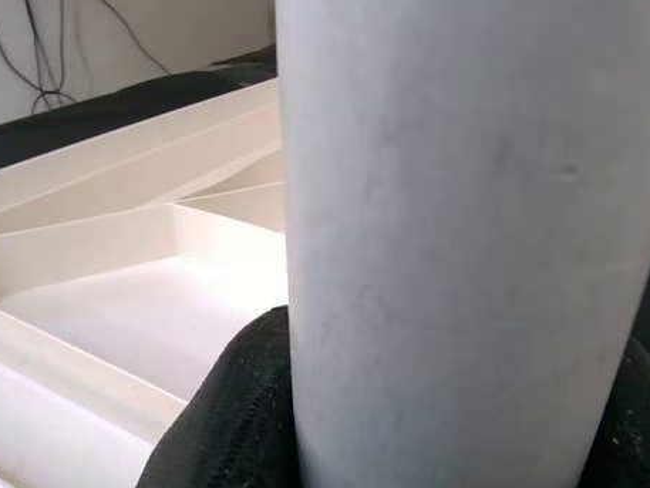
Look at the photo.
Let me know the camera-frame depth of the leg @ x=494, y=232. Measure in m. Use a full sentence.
The distance from the camera to the leg @ x=494, y=232 is 0.049 metres.
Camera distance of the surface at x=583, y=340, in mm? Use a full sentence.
In this image, the depth of the surface at x=583, y=340 is roughly 52 millimetres.
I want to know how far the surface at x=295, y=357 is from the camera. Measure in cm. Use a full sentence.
The camera sees the surface at x=295, y=357 at a depth of 6.4 centimetres.
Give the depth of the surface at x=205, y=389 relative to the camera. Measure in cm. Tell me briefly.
The surface at x=205, y=389 sits 7.0 centimetres from the camera.
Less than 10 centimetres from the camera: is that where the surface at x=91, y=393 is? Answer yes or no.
No.
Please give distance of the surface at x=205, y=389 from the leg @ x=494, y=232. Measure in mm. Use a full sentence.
The surface at x=205, y=389 and the leg @ x=494, y=232 sit about 41 millimetres from each other.
